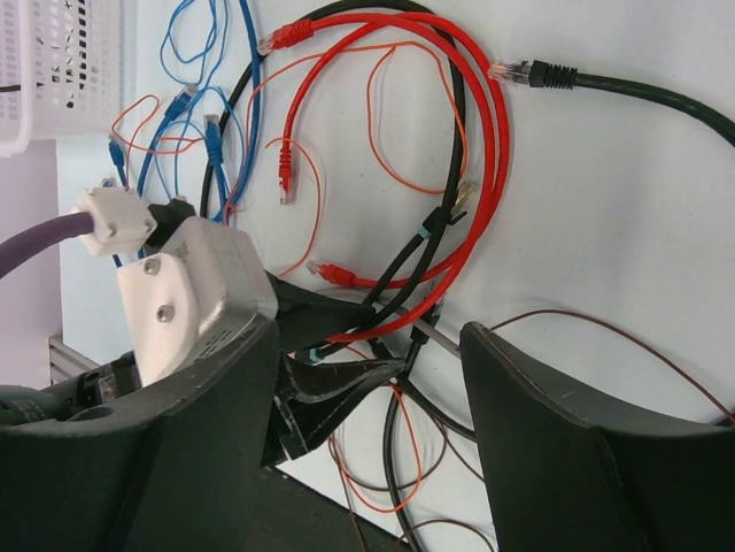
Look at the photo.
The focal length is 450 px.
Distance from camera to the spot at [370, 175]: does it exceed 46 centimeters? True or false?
False.
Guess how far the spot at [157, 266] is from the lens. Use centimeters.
14.5 centimeters.
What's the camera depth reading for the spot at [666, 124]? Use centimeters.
20.9 centimeters.
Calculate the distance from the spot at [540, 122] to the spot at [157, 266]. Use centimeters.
20.5 centimeters.
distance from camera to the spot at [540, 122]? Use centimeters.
24.3 centimeters.
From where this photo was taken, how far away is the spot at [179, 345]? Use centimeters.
13.8 centimeters.
